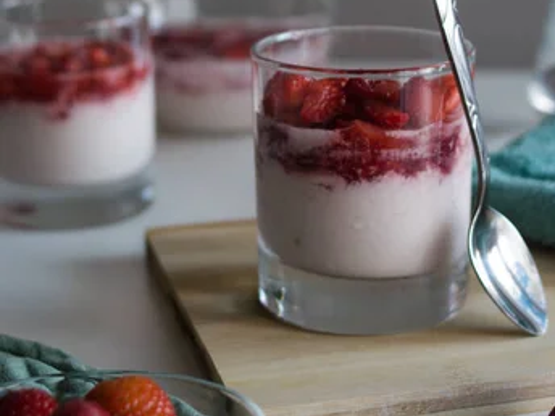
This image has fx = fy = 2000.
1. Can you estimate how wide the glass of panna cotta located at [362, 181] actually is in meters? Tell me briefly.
Best guess: 0.073 m.
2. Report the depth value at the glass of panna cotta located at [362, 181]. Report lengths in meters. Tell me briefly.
Maybe 0.689 m.
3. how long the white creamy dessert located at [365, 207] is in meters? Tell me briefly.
close to 0.073 m
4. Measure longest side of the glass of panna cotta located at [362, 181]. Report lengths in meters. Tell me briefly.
close to 0.107 m
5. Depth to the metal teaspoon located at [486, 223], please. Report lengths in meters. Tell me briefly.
The depth is 0.718 m.
